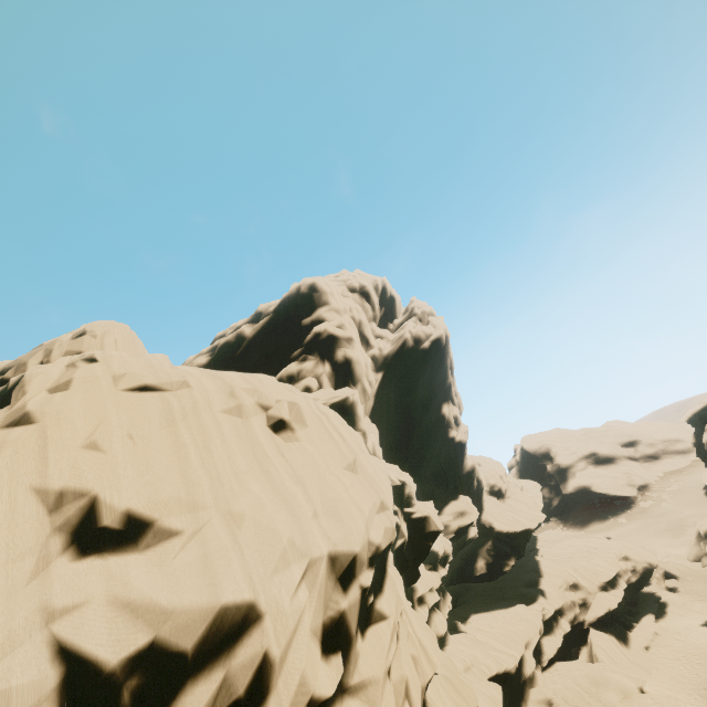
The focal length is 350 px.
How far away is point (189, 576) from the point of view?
6.99 m

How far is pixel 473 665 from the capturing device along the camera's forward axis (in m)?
24.6

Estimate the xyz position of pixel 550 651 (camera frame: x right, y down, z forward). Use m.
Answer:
(17.55, 26.50, 31.47)

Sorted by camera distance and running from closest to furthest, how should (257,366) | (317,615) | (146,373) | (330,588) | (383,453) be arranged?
1. (317,615)
2. (330,588)
3. (146,373)
4. (257,366)
5. (383,453)

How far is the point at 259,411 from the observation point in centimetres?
1230

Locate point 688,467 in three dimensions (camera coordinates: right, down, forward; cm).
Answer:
(7208, 2458, 7600)

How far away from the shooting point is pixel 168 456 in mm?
8930

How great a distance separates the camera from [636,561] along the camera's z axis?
42062 millimetres

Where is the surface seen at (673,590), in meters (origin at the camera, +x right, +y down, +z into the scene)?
(39.18, 29.03, 43.31)

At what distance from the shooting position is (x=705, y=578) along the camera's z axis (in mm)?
43750

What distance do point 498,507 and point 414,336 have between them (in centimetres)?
2550

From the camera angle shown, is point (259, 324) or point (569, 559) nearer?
point (259, 324)

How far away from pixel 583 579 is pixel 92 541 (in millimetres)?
49279

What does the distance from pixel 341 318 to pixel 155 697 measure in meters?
27.1

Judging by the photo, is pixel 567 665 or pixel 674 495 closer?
pixel 567 665

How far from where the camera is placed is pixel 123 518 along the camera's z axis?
7.35 m

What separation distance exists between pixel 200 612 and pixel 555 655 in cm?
3988

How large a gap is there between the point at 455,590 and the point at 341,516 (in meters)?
45.9

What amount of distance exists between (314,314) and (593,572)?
42.5 metres

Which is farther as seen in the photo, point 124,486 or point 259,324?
point 259,324

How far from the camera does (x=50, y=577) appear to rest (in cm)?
627

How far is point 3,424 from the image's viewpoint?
840 centimetres

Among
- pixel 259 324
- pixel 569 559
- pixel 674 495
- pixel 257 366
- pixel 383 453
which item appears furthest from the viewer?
pixel 674 495
